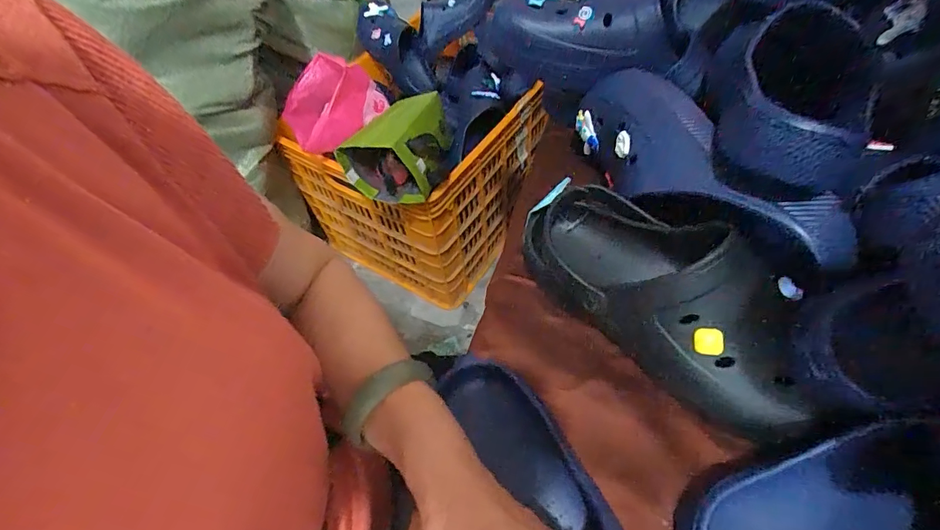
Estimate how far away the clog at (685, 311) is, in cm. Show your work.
Edge pixels: (545, 205), (814, 418)
True size ≈ 27.6 cm
Apparent size = √((814 - 545)² + (418 - 205)²) = 343 px
Focal length ≈ 440 px
Depth = focal length · true size / apparent size = 440 · 27.6 / 343 = 35.4 cm
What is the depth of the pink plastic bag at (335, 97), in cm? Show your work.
Edge pixels: (292, 132), (366, 72)
True size ≈ 18.6 cm
Apparent size = √((366 - 292)² + (132 - 72)²) = 95 px
Depth = focal length · true size / apparent size = 440 · 18.6 / 95 = 86.1 cm
